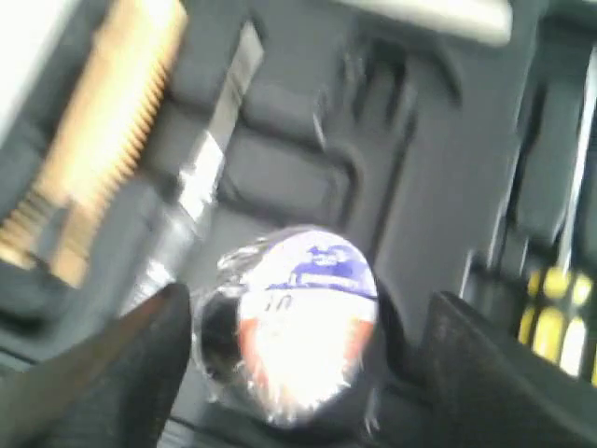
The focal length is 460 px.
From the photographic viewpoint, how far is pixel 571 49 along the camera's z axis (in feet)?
0.689

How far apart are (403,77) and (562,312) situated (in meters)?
0.115

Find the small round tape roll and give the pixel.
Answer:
(293,322)

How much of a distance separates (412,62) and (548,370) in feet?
0.521

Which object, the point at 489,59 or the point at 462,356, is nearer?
the point at 462,356

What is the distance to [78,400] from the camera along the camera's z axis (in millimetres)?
63

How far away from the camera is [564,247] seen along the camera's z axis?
0.182 meters

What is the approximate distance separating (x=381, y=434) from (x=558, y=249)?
0.323 feet

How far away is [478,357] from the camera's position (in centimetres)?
8.5

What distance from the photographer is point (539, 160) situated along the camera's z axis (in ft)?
0.633

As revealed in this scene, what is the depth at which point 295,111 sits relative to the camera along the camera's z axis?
0.199 meters

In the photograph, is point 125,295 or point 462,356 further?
point 125,295

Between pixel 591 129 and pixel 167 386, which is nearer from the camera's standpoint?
pixel 167 386

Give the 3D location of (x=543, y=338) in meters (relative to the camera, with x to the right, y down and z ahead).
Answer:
(0.091, 0.049, 0.172)

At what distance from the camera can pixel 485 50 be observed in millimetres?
207

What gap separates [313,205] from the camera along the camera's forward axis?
0.190 m

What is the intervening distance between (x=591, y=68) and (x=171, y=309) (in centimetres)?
20.8

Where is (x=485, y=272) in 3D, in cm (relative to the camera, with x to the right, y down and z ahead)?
(7.2, 2.5, 17.9)
